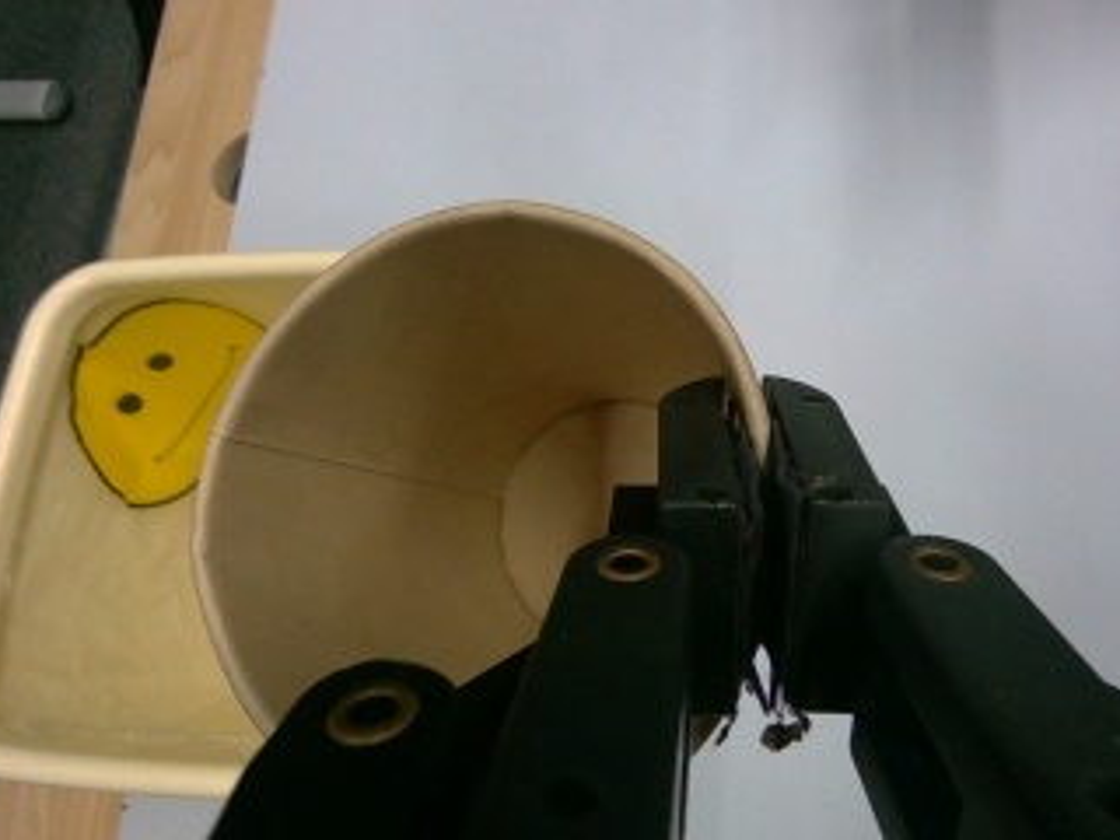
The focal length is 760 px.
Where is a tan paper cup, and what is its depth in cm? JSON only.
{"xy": [439, 425], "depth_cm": 16.6}
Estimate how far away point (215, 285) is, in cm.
24.9
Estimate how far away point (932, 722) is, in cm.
6.2
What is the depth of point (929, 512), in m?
0.33
